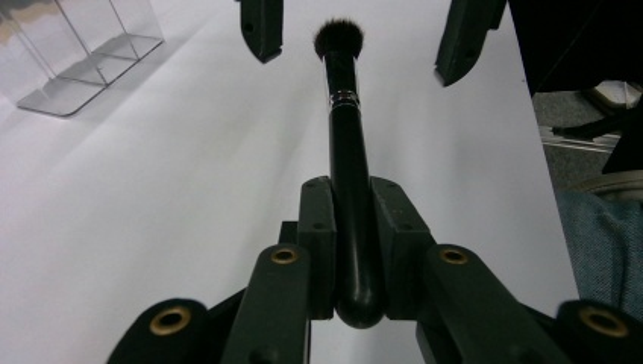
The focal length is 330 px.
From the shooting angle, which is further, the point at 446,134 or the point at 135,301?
the point at 446,134

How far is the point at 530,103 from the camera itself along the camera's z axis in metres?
0.25

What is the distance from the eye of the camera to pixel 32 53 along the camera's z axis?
0.23 metres

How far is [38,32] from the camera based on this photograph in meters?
0.23

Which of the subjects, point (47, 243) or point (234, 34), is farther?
point (234, 34)

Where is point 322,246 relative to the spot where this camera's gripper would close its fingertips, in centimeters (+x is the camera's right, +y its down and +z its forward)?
(-0.9, 0.7, -4.0)

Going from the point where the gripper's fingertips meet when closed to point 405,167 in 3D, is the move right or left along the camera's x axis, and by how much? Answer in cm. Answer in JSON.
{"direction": "right", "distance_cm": 4.5}

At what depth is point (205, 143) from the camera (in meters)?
0.23

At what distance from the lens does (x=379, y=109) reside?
25.2 centimetres

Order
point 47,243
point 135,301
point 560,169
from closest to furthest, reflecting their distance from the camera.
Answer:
point 135,301 < point 47,243 < point 560,169

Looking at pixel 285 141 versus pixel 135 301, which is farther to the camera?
pixel 285 141

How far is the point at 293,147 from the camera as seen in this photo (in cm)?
22.9

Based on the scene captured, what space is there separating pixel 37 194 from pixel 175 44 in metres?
0.19

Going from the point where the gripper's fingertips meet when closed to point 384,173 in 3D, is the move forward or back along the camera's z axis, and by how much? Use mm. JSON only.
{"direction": "forward", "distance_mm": 97}

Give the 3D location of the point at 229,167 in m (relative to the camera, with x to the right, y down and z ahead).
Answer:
(-0.061, -0.010, 0.218)

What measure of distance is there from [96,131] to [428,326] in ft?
0.89

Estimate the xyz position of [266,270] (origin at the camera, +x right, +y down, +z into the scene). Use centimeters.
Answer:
(-1.1, 1.7, 6.2)

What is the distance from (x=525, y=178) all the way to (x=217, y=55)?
0.28 m

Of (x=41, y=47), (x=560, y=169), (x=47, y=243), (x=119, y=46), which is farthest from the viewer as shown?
(x=560, y=169)

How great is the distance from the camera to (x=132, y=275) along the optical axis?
0.558ft

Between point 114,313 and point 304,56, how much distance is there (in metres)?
0.25

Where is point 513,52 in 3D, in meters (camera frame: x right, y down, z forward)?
(0.174, -0.118, 0.297)

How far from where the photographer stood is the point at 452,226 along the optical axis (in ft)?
0.60

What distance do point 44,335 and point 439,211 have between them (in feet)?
0.68

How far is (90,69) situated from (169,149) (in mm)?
107

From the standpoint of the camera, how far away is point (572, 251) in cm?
23.0

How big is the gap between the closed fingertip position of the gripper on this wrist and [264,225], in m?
0.09
